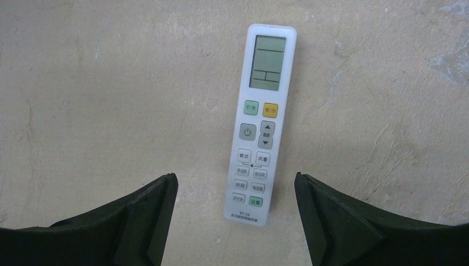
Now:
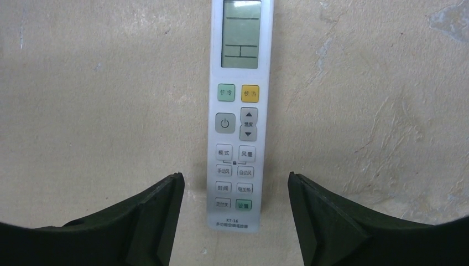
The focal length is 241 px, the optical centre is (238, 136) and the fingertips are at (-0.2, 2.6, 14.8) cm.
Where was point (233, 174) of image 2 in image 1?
[249, 174]
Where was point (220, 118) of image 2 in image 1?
[244, 128]
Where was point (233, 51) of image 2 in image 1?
[259, 75]
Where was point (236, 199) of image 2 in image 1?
[250, 196]
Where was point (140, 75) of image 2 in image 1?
[183, 87]
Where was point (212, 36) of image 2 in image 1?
[244, 61]
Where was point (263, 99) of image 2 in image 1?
[280, 115]
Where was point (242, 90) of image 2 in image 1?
[264, 106]
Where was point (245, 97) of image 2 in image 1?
[266, 112]
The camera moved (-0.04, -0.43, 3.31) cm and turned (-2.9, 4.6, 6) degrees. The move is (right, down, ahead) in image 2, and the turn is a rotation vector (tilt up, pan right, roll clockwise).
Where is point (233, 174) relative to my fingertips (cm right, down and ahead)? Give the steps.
In image 1: (249, 174)
Lens distortion: small
With the camera's turn undone = (249, 174) rotated by (2.9, -4.6, -6) degrees = (233, 161)
Disparity in y = 161 - 174 = -13 px
Pixels from centre = 161 - 136 = 25 px
Depth = (focal length * move down - pixels from centre * move ahead) / disparity = (241 * (-0.43) - 25 * 3.31) / (-13) = (-103.63 - 82.75) / (-13) = -186.38 / (-13) = 14.3 cm
Right of the camera = (x - centre x) * depth / focal length = (233 - 238) * 14.3 / 241 = -0.3 cm
Down from the camera = (y - centre y) * depth / focal length = (174 - 136) * 14.3 / 241 = 2.3 cm
From the fingertips = (right, down, depth) - fingertips = (-0.3, 2.3, 14.3) - (-0.2, 2.6, 14.8) = (-0.1, -0.3, -0.5) cm
Between the fingers? yes
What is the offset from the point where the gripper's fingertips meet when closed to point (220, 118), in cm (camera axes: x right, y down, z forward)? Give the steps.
In image 1: (244, 128)
Lens distortion: small
With the camera's turn undone = (244, 128) rotated by (2.9, -4.6, -6) degrees = (223, 116)
Disparity in x = 223 - 220 = 3 px, too small to triangulate
Depth ≈ 14.4 cm
Right of the camera = (x - centre x) * depth / focal length = (220 - 238) * 14.4 / 241 = -1.1 cm
Down from the camera = (y - centre y) * depth / focal length = (118 - 136) * 14.4 / 241 = -1.1 cm
From the fingertips = (right, down, depth) - fingertips = (-1.1, -1.1, 14.4) - (-0.2, 2.6, 14.8) = (-0.9, -3.7, -0.4) cm
Between the fingers? no
